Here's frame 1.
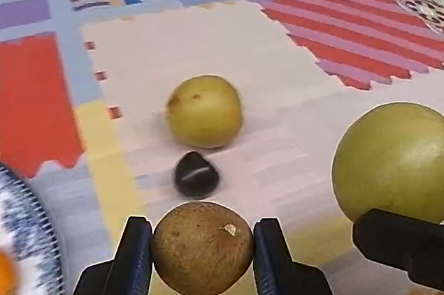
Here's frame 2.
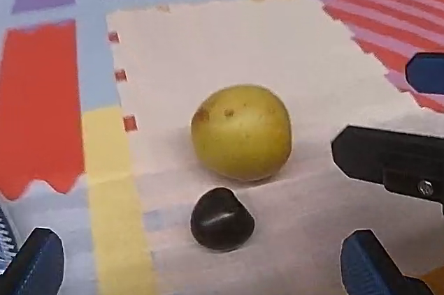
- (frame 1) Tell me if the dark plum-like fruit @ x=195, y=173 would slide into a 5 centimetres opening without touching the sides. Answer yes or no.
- Yes
